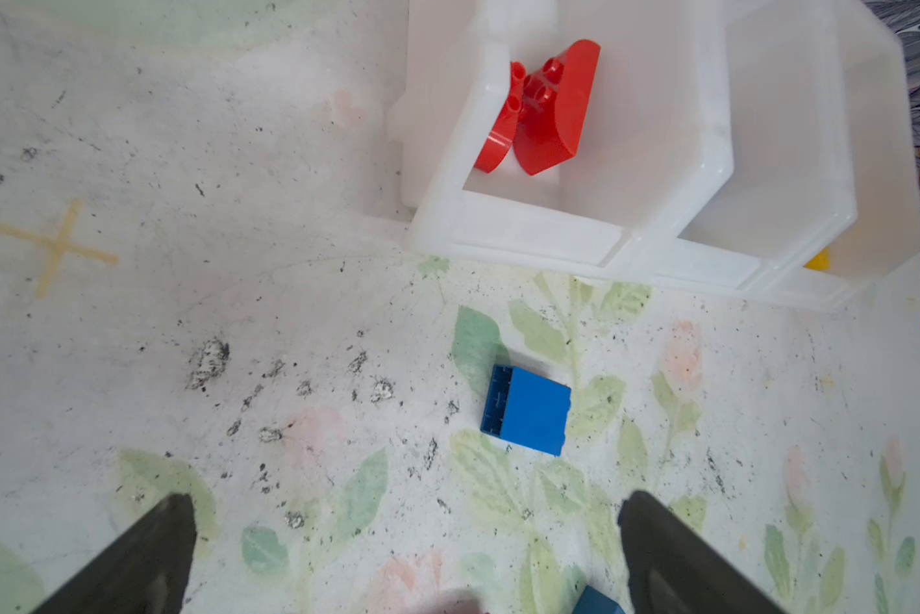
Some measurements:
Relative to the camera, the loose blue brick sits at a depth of 199 millimetres.
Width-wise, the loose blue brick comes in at 40 millimetres.
